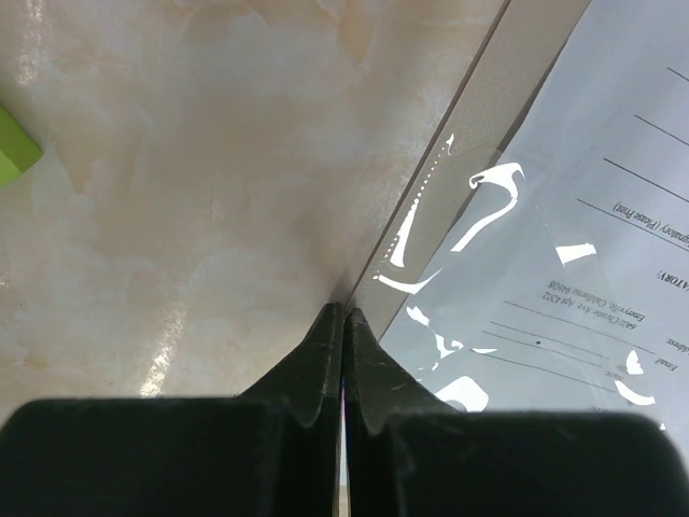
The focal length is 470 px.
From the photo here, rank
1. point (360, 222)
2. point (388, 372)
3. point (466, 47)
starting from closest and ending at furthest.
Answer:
point (388, 372) < point (466, 47) < point (360, 222)

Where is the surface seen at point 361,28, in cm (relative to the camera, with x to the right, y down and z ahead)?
(0.4, -5.4, 10.8)

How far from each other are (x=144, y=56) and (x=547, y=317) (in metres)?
0.145

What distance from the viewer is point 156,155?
118 millimetres

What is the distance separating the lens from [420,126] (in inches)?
4.81

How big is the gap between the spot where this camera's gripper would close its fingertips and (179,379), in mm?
60

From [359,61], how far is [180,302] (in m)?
0.086

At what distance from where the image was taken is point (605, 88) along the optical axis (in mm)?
122

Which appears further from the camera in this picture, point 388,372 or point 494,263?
point 494,263

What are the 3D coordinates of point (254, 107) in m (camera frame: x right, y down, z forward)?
(-0.022, -0.037, 0.115)

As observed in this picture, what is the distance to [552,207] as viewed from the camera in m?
0.139

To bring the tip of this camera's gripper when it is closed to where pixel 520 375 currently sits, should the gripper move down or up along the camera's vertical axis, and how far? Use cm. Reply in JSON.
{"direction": "down", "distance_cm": 2.5}

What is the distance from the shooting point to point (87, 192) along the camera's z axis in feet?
0.396

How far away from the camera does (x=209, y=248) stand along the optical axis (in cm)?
13.3

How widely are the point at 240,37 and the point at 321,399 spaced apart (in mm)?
82

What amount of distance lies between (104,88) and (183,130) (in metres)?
0.019

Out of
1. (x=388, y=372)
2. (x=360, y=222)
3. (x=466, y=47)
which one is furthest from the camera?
(x=360, y=222)

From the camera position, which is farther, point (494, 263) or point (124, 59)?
point (494, 263)

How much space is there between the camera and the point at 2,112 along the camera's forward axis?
106 millimetres

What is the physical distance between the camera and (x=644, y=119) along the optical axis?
128 mm

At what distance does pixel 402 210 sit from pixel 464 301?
0.135 feet

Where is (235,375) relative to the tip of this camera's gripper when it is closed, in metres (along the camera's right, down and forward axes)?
(-0.037, 0.021, 0.010)

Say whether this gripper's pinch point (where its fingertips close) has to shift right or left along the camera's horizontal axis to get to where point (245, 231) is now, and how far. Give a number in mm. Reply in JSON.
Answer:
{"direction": "left", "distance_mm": 27}

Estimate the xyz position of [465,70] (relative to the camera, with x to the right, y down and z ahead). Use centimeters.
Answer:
(3.0, -4.7, 11.6)

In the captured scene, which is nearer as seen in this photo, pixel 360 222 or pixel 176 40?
pixel 176 40

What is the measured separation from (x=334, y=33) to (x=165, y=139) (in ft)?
0.160

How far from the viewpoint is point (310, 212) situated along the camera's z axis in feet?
0.430
